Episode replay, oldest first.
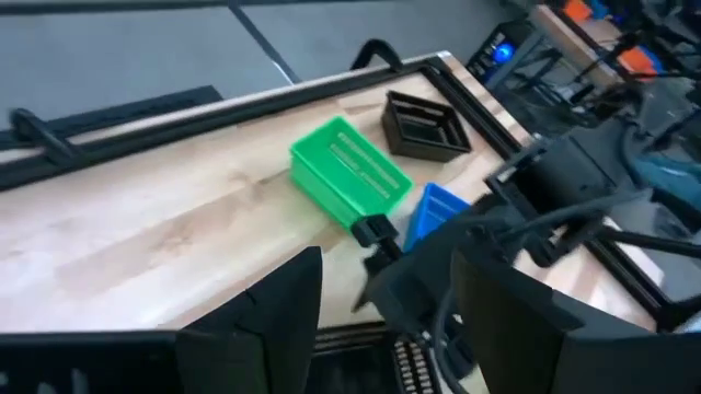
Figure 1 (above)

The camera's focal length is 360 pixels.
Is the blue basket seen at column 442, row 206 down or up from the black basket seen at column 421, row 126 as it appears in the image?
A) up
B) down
B

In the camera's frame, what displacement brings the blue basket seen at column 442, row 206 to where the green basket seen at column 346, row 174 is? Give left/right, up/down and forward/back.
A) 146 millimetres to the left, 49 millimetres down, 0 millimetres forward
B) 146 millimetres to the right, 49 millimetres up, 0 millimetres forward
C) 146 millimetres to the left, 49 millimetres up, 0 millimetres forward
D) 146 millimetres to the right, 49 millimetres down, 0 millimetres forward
C

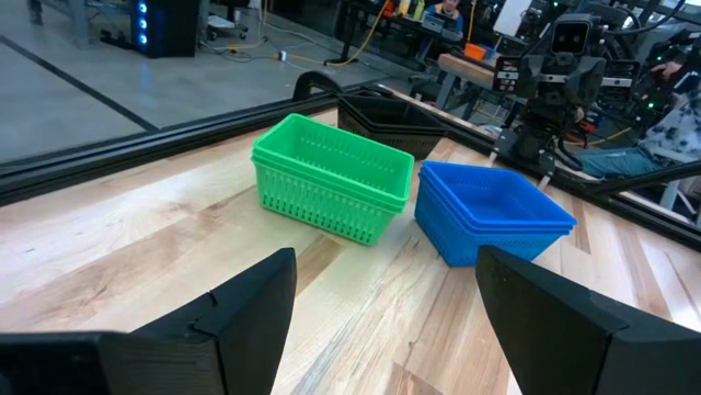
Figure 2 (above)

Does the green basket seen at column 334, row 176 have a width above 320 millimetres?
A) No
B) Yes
A

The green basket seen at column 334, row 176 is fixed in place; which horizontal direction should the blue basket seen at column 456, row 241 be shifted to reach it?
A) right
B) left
B

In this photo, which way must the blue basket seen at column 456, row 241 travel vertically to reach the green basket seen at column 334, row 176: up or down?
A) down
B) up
B

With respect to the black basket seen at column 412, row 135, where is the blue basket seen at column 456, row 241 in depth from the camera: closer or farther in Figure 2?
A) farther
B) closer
B

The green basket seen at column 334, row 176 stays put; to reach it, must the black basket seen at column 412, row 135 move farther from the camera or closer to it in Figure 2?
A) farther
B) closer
B

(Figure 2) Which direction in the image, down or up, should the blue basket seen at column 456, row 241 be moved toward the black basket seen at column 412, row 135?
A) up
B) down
A

